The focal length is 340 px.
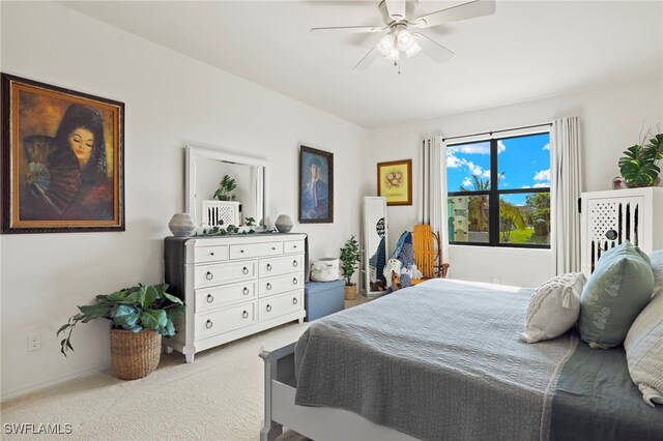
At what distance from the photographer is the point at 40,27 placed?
7.75 ft

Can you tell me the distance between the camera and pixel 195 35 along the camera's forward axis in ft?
9.27

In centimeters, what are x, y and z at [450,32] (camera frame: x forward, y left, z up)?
(273, -94, 149)

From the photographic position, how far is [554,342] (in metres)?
1.51

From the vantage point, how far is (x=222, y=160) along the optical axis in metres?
3.45

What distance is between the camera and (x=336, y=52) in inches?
121

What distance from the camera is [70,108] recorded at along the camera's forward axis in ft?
8.21

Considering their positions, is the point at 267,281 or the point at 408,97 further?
the point at 408,97

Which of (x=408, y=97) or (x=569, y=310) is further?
(x=408, y=97)

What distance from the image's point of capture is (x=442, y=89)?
3.97 meters

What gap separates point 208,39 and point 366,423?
3.01 metres

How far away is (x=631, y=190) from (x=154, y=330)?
4.37 metres

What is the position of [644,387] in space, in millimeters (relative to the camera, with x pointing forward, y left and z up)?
(1056, -960, -512)

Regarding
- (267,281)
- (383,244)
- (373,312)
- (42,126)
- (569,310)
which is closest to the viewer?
(569,310)

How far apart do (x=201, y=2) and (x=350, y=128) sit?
3211mm

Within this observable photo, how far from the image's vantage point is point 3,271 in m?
2.21

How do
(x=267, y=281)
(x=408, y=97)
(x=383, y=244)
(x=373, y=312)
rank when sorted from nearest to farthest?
(x=373, y=312) < (x=267, y=281) < (x=408, y=97) < (x=383, y=244)

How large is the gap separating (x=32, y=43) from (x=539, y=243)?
534cm

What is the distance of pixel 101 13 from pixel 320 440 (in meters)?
3.18

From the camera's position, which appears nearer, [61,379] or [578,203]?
[61,379]

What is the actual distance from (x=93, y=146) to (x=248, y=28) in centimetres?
149

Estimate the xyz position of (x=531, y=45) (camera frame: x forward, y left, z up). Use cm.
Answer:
(292, -170, 149)

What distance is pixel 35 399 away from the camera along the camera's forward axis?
223cm
